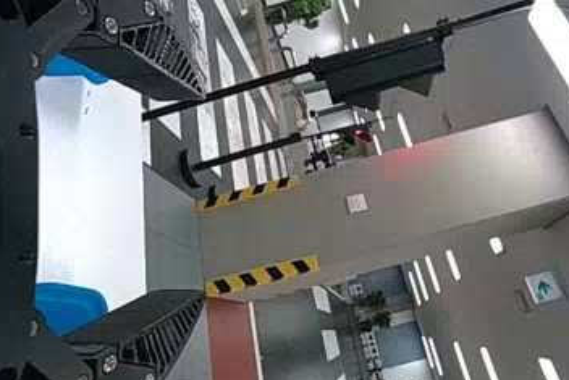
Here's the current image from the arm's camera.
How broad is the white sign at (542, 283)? Approximately 0.25 m
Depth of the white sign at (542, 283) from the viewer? Approximately 2.97 m
